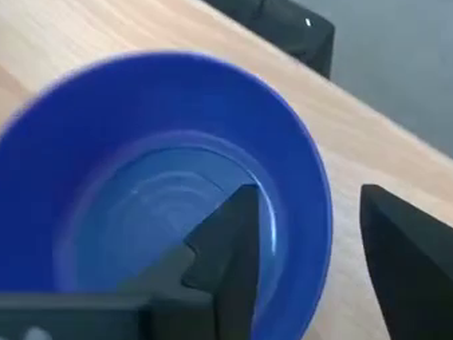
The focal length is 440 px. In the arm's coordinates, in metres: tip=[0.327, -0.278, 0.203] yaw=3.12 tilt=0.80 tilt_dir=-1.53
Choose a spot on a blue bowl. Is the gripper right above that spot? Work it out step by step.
Blue bowl: at (161, 129)
Spot straight below the gripper: (308, 228)
Error right in the image ≈ -0.059 m
Error up in the image ≈ 0.045 m
Image right, in the arm's axes = (cos(yaw), sin(yaw)) = (cos(3.12), sin(3.12)) = (-1.000, 0.022)
Image up, in the arm's axes = (-sin(yaw), cos(yaw)) = (-0.022, -1.000)
Move = error right · image right + error up · image up = -0.059 · (-1.000, 0.022) + 0.045 · (-0.022, -1.000) = (0.058, -0.046) m
New position = tip + move = (0.327, -0.278) + (0.058, -0.046) = (0.385, -0.324) m
Length of the move = √(0.058² + (-0.046)²) = 0.074 m
Lined up (within 0.02 m)? 0.074 ≥ 0.02, so no
